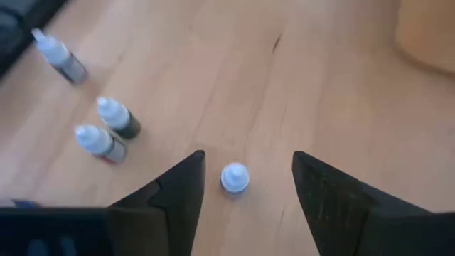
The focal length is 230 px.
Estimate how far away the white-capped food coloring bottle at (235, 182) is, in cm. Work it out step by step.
Physical size ≈ 1.9 cm
Endpoints: (235, 162), (235, 194)
Apparent size = 194 - 162 = 32 px
Distance from the camera = focal length × physical size / apparent size = 230 × 1.9 / 32 = 13.7 cm
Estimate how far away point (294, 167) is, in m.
0.105
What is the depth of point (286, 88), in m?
0.203
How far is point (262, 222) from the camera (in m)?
0.157
